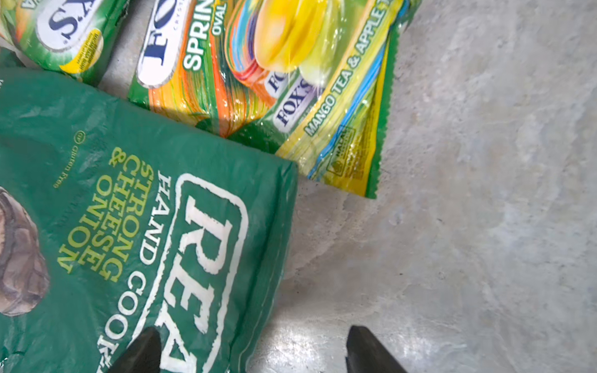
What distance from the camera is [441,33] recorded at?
163mm

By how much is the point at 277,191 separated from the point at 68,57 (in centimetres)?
16.3

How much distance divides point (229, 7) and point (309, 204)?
0.107 meters

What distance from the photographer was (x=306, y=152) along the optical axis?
148 mm

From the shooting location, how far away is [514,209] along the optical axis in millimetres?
154

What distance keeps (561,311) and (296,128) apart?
0.474 ft

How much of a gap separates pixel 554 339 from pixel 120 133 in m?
0.241

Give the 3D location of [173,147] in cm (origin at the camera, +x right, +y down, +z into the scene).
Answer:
(-6.8, -1.9, 14.2)

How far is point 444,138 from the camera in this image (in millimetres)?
160

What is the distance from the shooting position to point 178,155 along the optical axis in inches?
5.52

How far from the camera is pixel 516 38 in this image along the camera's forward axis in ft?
0.522

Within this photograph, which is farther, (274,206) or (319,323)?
(319,323)

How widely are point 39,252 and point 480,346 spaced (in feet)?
0.798

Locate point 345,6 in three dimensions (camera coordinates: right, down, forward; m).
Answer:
(0.020, -0.076, 0.131)

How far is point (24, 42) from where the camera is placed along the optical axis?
161 millimetres

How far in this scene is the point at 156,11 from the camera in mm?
153

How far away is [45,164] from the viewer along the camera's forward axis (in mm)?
151

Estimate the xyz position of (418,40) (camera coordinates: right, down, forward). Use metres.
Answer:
(0.063, -0.074, 0.164)

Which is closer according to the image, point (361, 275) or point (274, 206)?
point (274, 206)

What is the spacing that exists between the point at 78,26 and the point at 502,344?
0.291 meters

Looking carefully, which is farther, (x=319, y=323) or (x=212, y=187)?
(x=319, y=323)
